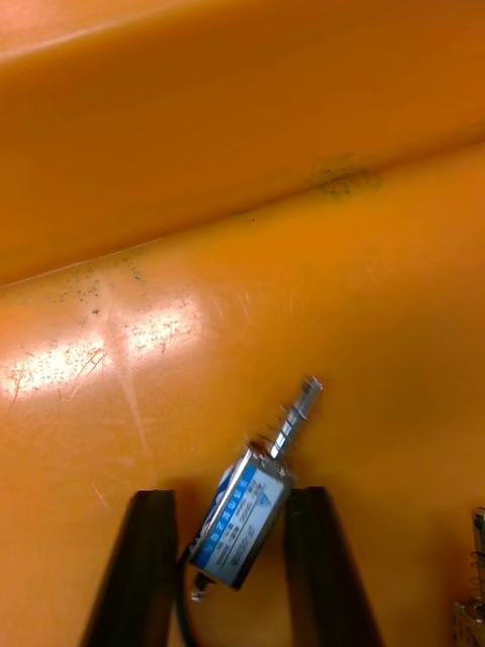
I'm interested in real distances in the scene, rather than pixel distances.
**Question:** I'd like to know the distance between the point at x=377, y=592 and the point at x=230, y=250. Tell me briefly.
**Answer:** Somewhere around 9.9 cm.

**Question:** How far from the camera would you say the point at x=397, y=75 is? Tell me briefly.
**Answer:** 7.8 cm from the camera.

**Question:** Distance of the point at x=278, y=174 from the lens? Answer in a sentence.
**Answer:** The camera is 10.2 cm from the point at x=278, y=174.

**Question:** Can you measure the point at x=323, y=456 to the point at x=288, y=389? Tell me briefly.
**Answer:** Best guess: 2.0 cm.

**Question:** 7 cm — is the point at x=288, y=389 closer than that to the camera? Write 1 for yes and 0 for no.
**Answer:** 0

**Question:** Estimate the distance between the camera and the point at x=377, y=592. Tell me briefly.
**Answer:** Looks like 10.1 cm.

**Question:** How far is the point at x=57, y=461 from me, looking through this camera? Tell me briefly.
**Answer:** Depth: 11.0 cm.

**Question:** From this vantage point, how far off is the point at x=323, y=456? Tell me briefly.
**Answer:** 10.7 cm.

